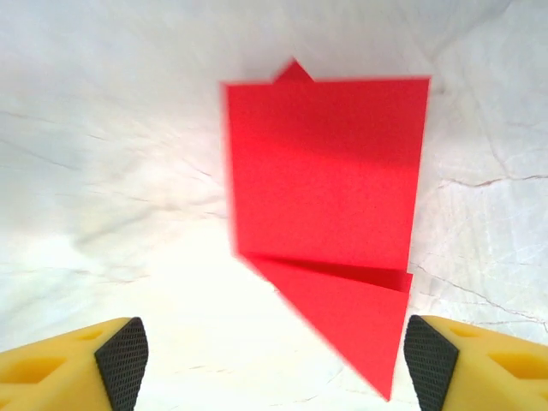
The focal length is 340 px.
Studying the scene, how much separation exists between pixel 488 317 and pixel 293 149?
5.84 inches

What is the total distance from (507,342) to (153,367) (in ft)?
0.73

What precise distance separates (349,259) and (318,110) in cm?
8.5

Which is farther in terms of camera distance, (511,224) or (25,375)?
(511,224)

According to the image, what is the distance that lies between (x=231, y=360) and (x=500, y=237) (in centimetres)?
17.7

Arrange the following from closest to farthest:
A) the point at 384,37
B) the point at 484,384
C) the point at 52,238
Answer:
1. the point at 484,384
2. the point at 384,37
3. the point at 52,238

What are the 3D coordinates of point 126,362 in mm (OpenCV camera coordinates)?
(-36, 39, 82)

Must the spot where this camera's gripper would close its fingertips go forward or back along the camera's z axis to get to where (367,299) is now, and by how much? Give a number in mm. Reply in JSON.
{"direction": "forward", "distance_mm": 100}

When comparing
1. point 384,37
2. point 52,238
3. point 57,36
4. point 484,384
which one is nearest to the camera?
point 484,384

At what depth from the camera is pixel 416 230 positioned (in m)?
0.19

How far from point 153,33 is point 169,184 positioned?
82 millimetres

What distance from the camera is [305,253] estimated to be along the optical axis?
197 mm

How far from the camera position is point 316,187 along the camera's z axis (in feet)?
0.61

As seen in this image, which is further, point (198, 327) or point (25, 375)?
point (198, 327)

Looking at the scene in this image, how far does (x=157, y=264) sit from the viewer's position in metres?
0.21

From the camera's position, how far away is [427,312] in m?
0.20

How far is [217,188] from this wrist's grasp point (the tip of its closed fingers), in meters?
0.12

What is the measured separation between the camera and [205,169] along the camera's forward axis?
0.634 feet

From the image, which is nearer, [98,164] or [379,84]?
[379,84]

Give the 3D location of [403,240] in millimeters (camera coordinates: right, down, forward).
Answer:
(74, 18, 186)

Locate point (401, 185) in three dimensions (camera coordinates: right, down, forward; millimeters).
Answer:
(70, -11, 179)

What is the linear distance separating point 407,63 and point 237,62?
87mm

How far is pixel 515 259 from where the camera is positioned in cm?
18.3

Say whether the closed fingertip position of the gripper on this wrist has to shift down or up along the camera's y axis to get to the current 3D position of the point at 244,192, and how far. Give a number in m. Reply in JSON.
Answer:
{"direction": "up", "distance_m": 0.043}

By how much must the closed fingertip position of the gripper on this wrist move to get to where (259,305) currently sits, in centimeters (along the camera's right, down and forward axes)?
(-0.8, 2.6, 11.6)

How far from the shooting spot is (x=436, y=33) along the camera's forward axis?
0.16m

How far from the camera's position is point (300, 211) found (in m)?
0.19
